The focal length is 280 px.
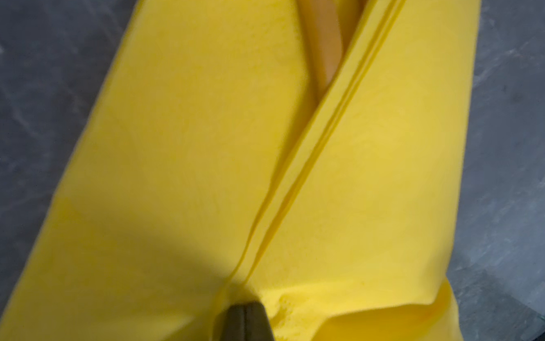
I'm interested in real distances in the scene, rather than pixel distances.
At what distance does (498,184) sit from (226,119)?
0.541 ft

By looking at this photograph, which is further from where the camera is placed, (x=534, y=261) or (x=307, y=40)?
(x=534, y=261)

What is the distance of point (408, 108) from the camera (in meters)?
0.085

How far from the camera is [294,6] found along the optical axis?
2.54 inches

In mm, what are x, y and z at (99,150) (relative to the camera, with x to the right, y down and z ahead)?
(-38, -4, 57)

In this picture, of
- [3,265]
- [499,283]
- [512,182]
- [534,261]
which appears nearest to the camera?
[3,265]

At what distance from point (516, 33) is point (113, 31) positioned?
153 mm

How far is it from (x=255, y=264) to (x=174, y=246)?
26 mm

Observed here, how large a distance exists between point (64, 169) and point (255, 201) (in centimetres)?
4.7

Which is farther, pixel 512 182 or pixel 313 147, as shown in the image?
pixel 512 182

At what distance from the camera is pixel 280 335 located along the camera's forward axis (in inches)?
3.94

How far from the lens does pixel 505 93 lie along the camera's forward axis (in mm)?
136

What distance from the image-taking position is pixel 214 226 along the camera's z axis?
0.075m

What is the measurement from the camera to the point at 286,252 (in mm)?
88

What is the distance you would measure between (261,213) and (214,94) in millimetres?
34

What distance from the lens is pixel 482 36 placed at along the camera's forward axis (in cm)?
11.4

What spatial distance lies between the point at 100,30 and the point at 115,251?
0.047 metres

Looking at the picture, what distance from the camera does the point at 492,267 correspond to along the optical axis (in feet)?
0.668

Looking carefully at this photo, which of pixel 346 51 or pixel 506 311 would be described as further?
pixel 506 311

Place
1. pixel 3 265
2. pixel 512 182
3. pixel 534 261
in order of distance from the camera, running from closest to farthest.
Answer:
pixel 3 265
pixel 512 182
pixel 534 261

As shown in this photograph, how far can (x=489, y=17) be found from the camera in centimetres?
11.2

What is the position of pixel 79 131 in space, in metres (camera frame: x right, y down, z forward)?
(-0.042, -0.008, 0.055)

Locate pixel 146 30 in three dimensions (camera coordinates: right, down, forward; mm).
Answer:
(-26, -27, 54)
